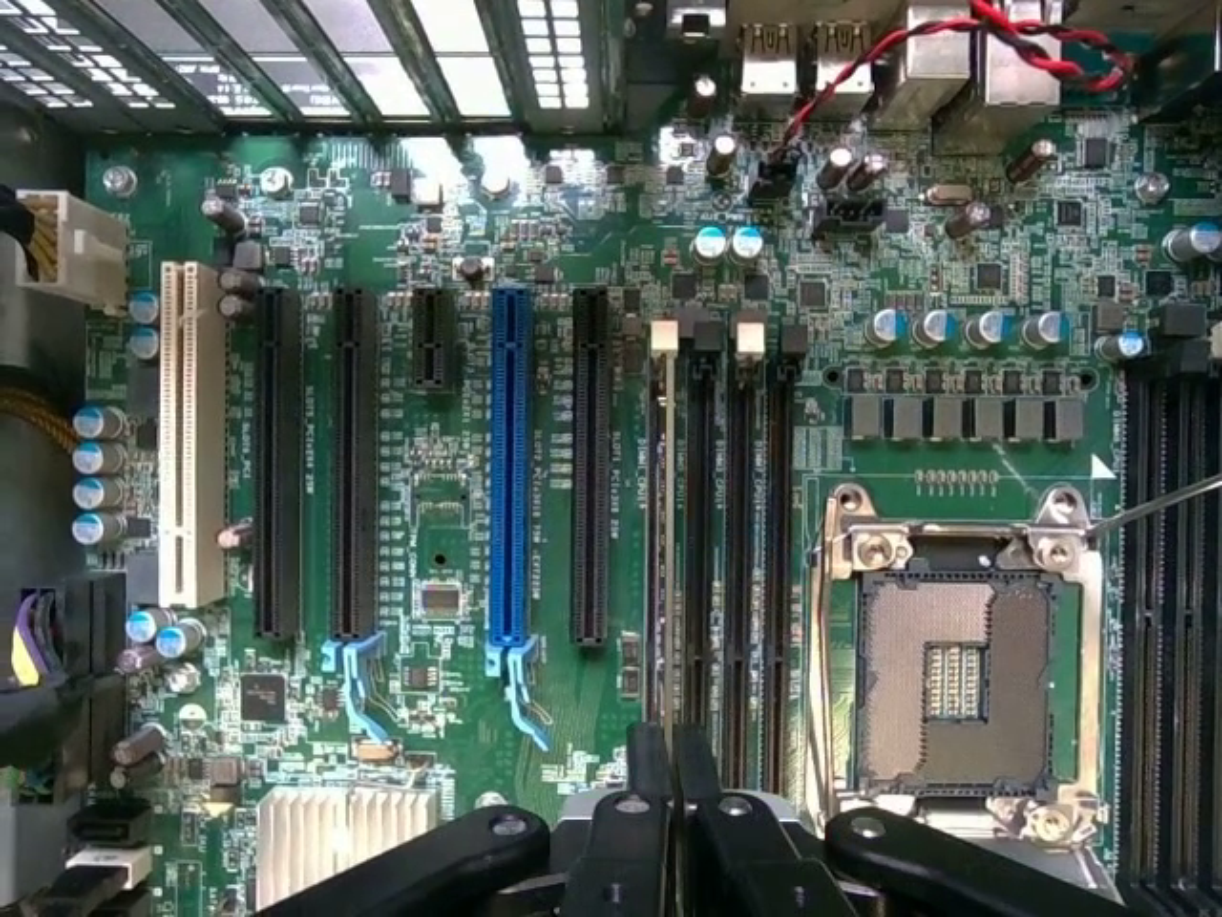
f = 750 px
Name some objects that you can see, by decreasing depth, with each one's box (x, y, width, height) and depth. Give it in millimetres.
1. cylindrical capacitor: [111, 722, 55, 44]; 195 mm
2. black PCIe slot: [252, 288, 52, 352]; 193 mm
3. cylindrical capacitor: [155, 619, 51, 40]; 192 mm
4. cylindrical capacitor: [124, 608, 52, 36]; 192 mm
5. black PCIe slot: [571, 288, 40, 360]; 191 mm
6. cylindrical capacitor: [73, 405, 53, 34]; 191 mm
7. cylindrical capacitor: [73, 476, 53, 36]; 190 mm
8. black PCIe slot: [330, 288, 50, 352]; 190 mm
9. cylindrical capacitor: [73, 512, 53, 34]; 190 mm
10. cylindrical capacitor: [73, 441, 53, 35]; 190 mm
11. cylindrical capacitor: [1163, 222, 59, 42]; 190 mm
12. cylindrical capacitor: [200, 197, 46, 38]; 188 mm
13. cylindrical capacitor: [964, 309, 42, 41]; 188 mm
14. cylindrical capacitor: [1020, 313, 45, 37]; 188 mm
15. white PCI slot: [158, 262, 67, 347]; 185 mm
16. cylindrical capacitor: [706, 134, 31, 46]; 185 mm
17. cylindrical capacitor: [943, 201, 48, 40]; 184 mm
18. cylindrical capacitor: [844, 153, 44, 40]; 184 mm
19. cylindrical capacitor: [815, 147, 38, 44]; 184 mm
20. cylindrical capacitor: [1006, 139, 52, 44]; 183 mm

